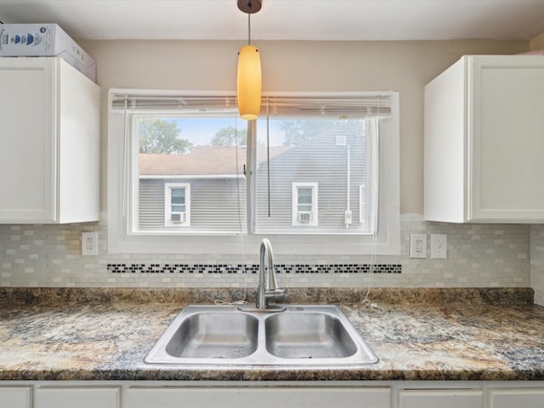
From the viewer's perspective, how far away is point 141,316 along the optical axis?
150 centimetres

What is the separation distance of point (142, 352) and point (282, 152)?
112 cm

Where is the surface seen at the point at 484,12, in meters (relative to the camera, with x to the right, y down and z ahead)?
(0.95, -0.86, 1.52)

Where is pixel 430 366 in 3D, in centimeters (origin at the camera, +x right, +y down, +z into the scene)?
(49, 51, 105)

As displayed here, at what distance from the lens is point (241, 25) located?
5.27 ft

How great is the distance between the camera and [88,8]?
1.47 m

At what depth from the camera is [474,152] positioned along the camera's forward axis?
1.38 metres

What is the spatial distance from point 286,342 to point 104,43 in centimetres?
175

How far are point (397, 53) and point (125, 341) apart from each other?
1.82 meters

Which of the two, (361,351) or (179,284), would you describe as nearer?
(361,351)

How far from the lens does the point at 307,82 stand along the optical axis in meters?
1.75

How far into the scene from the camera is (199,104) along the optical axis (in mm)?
1732

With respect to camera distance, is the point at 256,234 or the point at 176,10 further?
the point at 256,234

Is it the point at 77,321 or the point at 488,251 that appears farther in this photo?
the point at 488,251

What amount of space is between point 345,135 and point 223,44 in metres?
0.79

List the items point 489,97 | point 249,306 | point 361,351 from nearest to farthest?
point 361,351, point 489,97, point 249,306

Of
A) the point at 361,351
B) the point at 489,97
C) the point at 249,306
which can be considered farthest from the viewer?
the point at 249,306

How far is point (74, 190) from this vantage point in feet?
4.94

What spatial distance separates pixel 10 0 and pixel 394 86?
70.5 inches

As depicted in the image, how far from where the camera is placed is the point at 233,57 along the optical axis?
5.72 feet

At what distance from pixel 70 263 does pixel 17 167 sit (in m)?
0.56

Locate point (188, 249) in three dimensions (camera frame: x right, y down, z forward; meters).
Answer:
(-0.43, 0.24, 1.73)

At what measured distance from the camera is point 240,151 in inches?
70.2
